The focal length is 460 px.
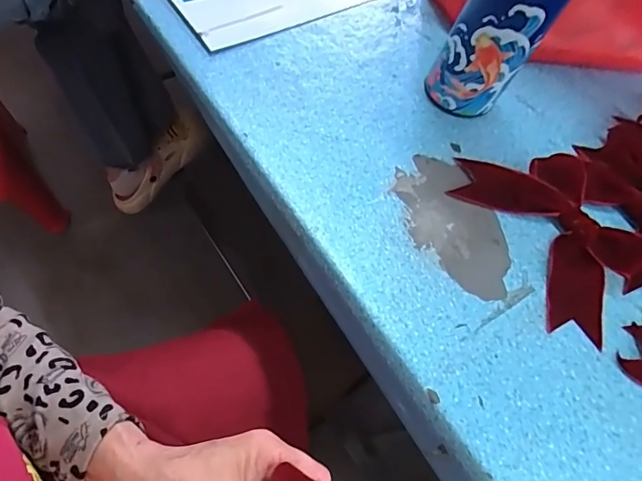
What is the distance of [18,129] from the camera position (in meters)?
1.020

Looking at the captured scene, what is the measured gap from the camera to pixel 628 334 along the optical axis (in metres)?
0.356

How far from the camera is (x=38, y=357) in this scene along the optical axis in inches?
11.51

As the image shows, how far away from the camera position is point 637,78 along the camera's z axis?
1.633ft

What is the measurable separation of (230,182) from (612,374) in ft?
3.215

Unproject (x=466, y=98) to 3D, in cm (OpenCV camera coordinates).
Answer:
(11.7, -11.7, 41.0)

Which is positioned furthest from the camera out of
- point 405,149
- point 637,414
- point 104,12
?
point 104,12

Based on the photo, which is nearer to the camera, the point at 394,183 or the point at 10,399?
the point at 10,399

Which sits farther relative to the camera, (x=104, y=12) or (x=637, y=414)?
(x=104, y=12)

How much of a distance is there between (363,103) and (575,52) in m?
0.220

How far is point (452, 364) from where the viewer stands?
0.317m

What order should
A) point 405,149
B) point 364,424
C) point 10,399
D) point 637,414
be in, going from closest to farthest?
point 10,399 → point 637,414 → point 405,149 → point 364,424

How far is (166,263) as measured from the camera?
4.227 feet

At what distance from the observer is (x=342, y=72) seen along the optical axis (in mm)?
429

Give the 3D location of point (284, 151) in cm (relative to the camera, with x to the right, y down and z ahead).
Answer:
(-3.1, -7.1, 37.3)

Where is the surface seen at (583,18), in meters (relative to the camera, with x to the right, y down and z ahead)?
(0.231, -0.197, 0.461)

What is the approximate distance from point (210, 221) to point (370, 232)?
966 millimetres

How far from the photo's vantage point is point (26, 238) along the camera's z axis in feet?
3.528

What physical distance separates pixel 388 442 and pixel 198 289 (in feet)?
2.420

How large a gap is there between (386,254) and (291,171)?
3.87 inches

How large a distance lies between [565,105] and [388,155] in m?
0.193

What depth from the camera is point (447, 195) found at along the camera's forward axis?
385 millimetres

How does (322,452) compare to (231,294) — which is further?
(231,294)
